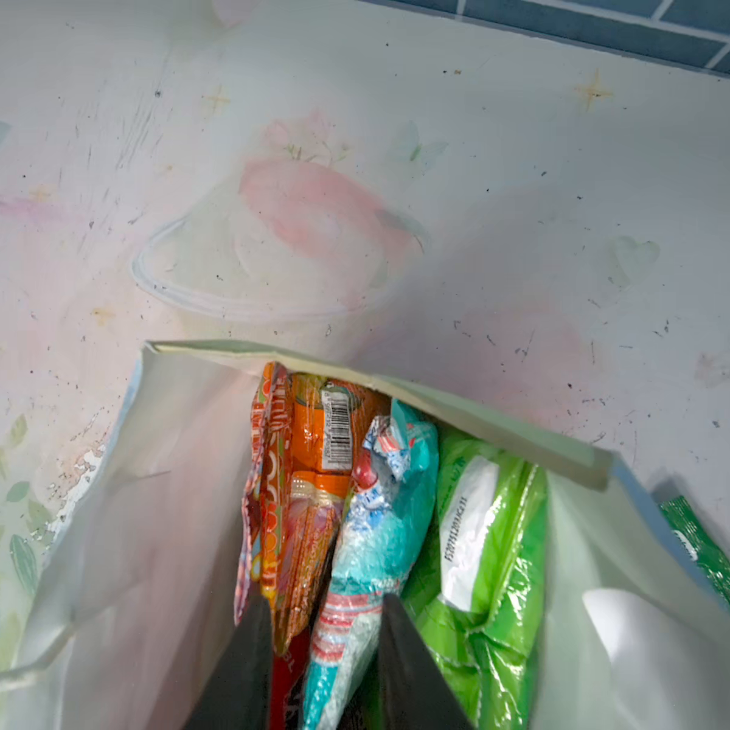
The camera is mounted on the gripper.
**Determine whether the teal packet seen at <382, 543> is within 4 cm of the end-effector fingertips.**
no

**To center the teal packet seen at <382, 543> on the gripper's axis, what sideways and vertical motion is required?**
2.6 cm right and 3.8 cm down

